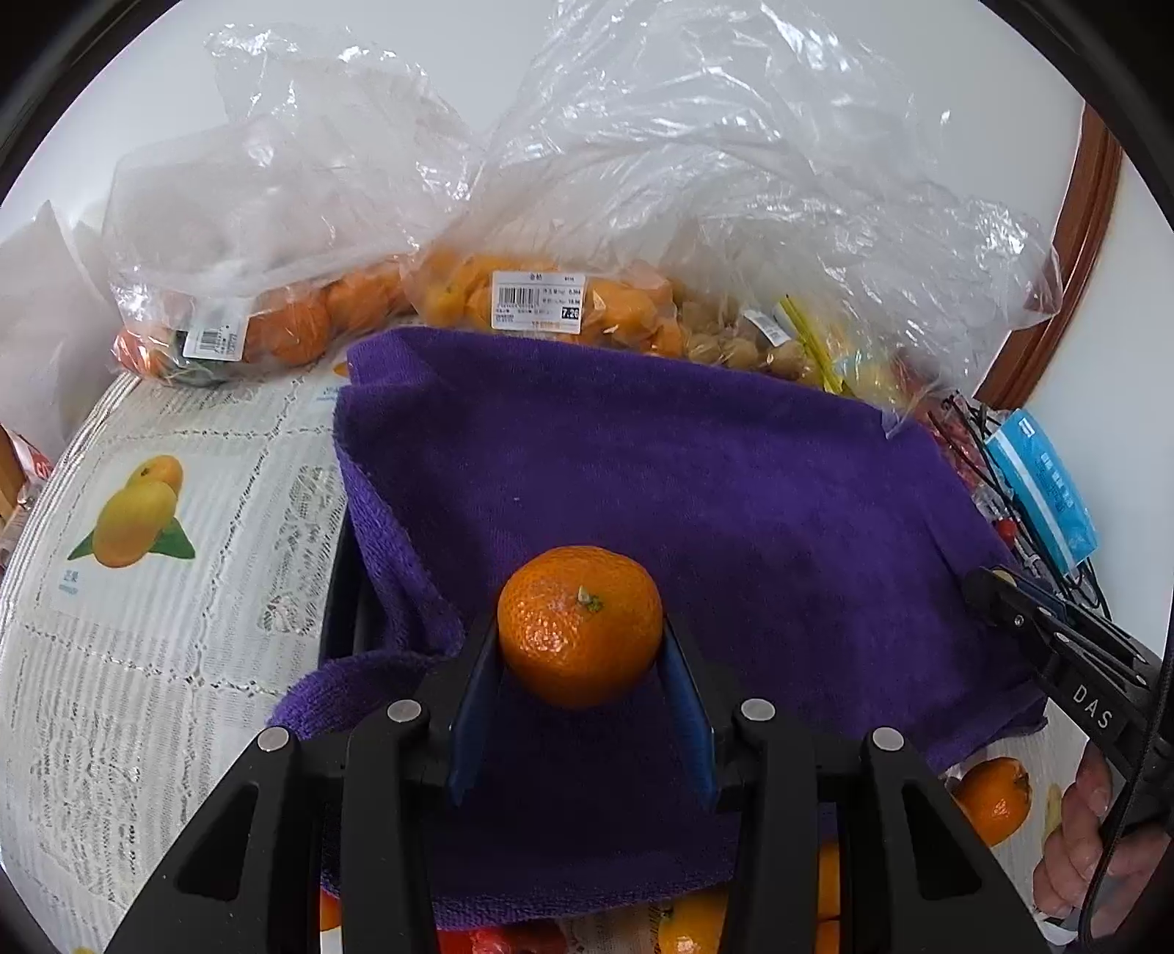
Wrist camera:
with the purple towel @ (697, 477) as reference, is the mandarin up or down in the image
down
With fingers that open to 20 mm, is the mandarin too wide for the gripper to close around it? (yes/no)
yes
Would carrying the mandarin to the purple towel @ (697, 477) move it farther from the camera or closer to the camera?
farther
